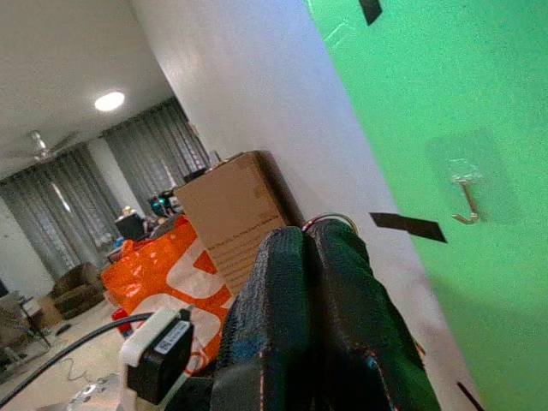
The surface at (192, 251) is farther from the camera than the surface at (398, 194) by 60.1 cm.
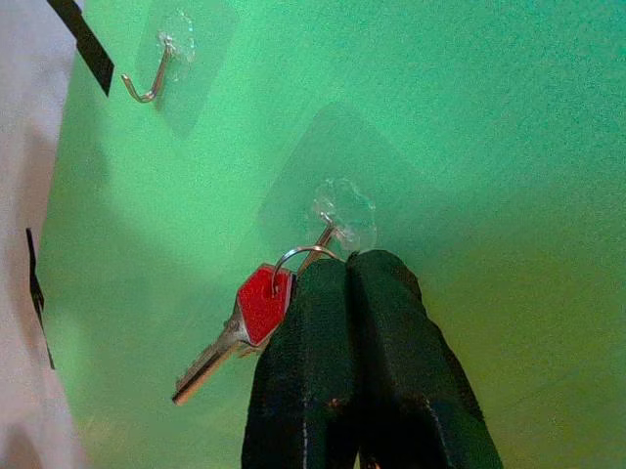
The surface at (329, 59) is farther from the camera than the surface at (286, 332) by 4.0 cm.
